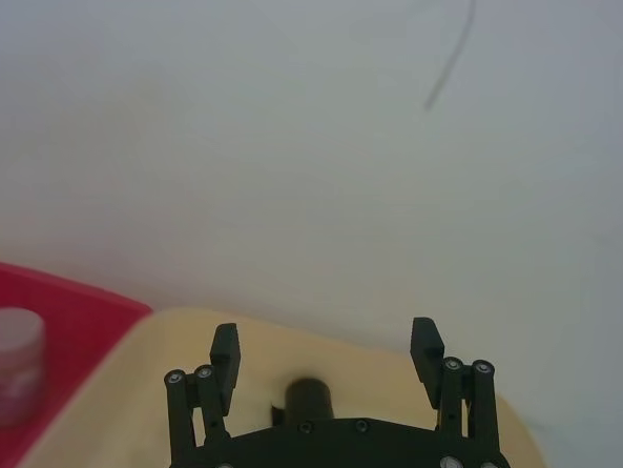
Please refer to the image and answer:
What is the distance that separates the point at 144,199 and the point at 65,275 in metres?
0.14

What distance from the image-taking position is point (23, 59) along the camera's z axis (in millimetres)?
384

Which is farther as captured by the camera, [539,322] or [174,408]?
[539,322]

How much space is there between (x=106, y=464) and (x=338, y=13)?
41.1 cm

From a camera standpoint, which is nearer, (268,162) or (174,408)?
(174,408)

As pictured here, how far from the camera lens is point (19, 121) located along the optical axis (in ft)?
1.33

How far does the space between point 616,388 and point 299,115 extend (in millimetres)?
479

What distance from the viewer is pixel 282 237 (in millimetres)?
434

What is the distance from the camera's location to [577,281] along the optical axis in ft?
1.44

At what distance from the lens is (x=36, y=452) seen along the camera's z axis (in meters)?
0.23

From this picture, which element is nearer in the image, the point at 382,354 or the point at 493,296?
the point at 382,354

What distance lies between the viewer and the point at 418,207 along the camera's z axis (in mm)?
416

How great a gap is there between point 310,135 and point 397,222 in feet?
0.41

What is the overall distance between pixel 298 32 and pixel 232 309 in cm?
29.3

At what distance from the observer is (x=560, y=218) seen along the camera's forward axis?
1.357 feet

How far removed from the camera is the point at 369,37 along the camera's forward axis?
0.36 meters

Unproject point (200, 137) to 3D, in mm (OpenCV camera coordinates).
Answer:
(-108, -94, 401)

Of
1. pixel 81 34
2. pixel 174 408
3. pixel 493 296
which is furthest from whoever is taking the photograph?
pixel 493 296

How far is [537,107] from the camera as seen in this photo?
37.7cm

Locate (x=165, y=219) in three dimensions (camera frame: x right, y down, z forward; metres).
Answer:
(-0.154, -0.015, 0.434)

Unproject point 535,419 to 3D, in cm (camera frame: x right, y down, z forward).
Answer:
(27.5, 22.7, 50.5)

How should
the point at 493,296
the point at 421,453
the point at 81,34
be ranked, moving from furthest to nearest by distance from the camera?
the point at 493,296 > the point at 81,34 > the point at 421,453

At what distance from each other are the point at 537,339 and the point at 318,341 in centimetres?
25.4
